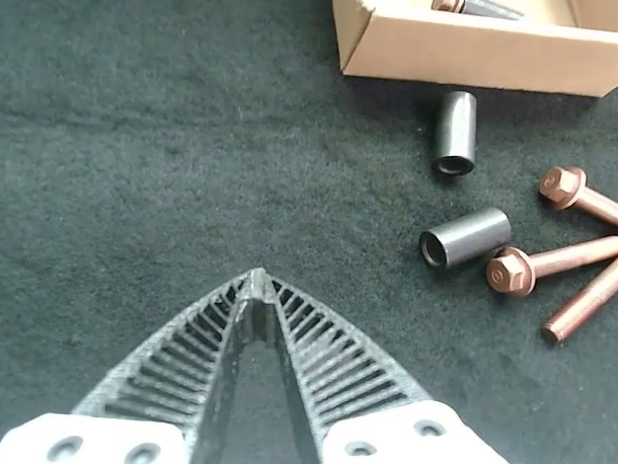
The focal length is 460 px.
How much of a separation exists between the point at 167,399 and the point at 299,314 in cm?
3.9

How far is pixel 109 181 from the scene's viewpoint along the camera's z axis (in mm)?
173

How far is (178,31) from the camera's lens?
0.669 feet

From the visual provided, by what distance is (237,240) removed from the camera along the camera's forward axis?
0.595 feet

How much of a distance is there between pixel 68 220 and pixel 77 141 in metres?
0.032

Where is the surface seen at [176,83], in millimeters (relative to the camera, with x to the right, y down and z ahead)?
(-56, -63, 194)

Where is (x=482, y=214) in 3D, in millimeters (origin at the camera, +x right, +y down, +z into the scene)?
(77, -8, 205)

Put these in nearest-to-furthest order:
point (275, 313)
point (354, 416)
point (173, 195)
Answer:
point (354, 416) < point (275, 313) < point (173, 195)

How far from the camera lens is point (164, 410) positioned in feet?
0.277

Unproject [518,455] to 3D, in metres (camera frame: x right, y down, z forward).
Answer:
(0.081, 0.086, 0.181)

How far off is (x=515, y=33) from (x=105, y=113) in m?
0.179

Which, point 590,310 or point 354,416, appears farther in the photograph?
point 590,310

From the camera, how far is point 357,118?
0.214 metres

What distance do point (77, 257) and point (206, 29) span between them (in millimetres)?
116

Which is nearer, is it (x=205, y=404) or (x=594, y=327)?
(x=205, y=404)

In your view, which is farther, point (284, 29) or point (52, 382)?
point (284, 29)

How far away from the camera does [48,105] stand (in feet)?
0.579

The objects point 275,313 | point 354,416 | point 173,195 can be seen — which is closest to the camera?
point 354,416

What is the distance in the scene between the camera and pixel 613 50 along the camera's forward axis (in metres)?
0.220

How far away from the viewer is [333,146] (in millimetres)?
204

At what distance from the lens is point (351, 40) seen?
211 mm

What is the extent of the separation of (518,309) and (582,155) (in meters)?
0.103

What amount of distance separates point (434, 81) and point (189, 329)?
0.622ft
